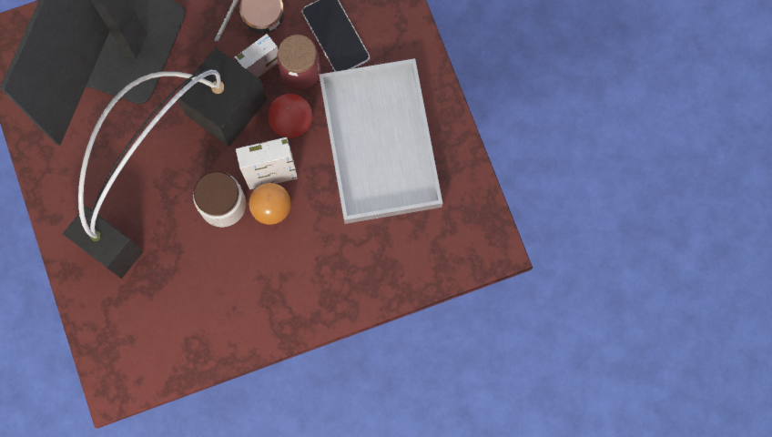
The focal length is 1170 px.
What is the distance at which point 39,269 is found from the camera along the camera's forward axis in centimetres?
290.1

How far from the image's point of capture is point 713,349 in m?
2.866

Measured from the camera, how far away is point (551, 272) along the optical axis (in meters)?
2.904

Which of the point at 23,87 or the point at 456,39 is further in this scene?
the point at 456,39

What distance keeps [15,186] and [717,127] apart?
178.3 cm

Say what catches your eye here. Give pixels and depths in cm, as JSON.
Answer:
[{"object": "tray", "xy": [380, 141], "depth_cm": 226.2}]

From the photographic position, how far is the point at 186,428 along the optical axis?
2821 millimetres

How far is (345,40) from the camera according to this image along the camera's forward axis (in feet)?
7.547

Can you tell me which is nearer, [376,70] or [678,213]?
[376,70]

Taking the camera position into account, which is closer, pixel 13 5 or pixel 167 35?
pixel 167 35

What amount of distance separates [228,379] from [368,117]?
56.5 centimetres

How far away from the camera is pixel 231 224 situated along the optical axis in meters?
2.220

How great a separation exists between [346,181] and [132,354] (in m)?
0.515

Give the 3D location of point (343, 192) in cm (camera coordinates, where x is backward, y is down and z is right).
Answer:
(-224.1, -5.0, -8.1)

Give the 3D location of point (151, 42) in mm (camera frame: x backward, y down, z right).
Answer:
(-2296, -345, -459)

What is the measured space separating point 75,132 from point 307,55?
0.480 meters

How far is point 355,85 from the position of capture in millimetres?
2286

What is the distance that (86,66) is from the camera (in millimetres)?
2118
